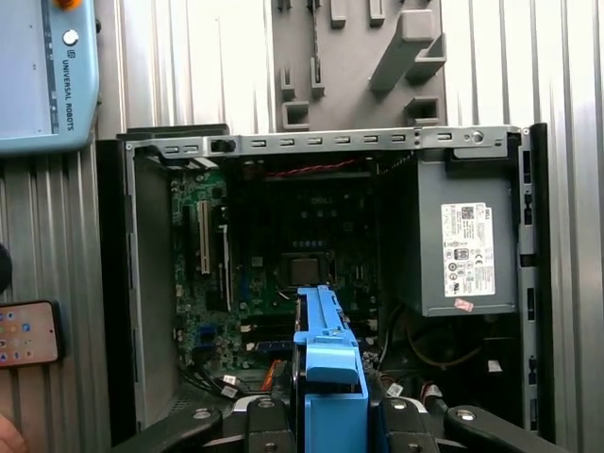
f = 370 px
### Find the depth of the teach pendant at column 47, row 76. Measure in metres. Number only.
0.422

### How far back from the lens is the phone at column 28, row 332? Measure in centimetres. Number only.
45.2

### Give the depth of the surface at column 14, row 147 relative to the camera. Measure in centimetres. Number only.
43.0

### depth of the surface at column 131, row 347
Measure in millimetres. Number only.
296

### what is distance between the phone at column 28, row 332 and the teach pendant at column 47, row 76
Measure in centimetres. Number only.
30.5

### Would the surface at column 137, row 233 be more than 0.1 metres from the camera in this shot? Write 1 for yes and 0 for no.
1

